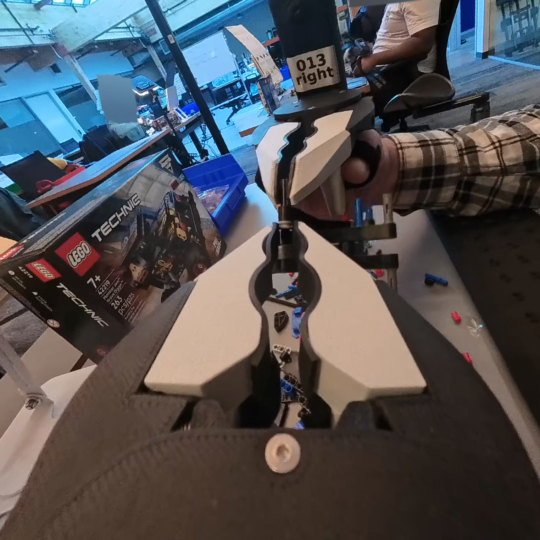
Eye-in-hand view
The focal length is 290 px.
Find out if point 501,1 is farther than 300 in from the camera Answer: no
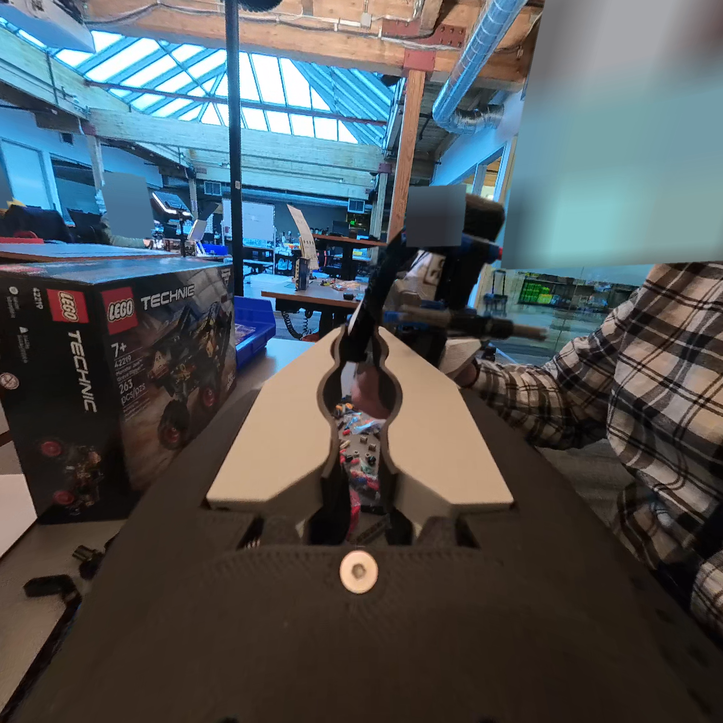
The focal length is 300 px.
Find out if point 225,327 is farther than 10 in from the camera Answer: yes
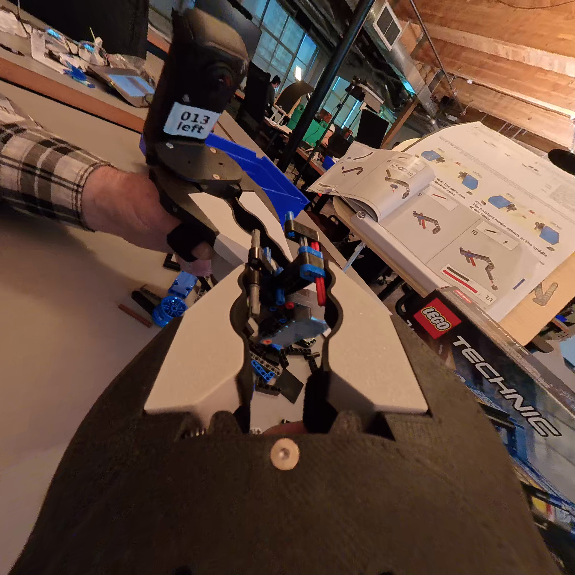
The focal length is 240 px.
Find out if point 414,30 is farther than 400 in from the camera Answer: no
